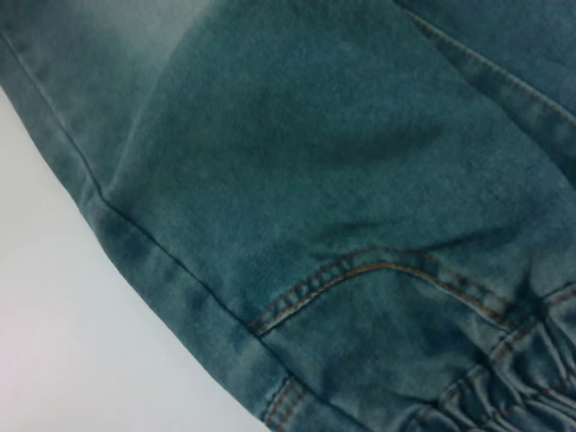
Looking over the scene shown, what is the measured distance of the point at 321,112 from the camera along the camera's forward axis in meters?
0.24

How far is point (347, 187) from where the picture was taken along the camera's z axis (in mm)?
229

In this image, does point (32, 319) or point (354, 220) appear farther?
point (32, 319)

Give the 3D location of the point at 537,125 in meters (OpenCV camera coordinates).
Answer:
(0.094, -0.035, 0.211)

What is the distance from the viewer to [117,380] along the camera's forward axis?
252mm

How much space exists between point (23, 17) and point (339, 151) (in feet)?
0.78

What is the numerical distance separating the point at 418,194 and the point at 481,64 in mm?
62

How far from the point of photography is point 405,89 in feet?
0.76

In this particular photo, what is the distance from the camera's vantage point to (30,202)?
297mm

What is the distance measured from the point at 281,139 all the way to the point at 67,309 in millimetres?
135

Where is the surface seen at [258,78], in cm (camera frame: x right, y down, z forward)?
(-1.6, -6.5, 25.6)

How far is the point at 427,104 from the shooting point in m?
0.23

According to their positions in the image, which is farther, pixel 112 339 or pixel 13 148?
pixel 13 148

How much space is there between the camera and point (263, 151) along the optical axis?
0.822 feet

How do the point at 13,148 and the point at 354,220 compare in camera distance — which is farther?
the point at 13,148

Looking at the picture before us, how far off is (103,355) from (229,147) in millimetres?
114

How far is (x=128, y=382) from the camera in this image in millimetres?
250
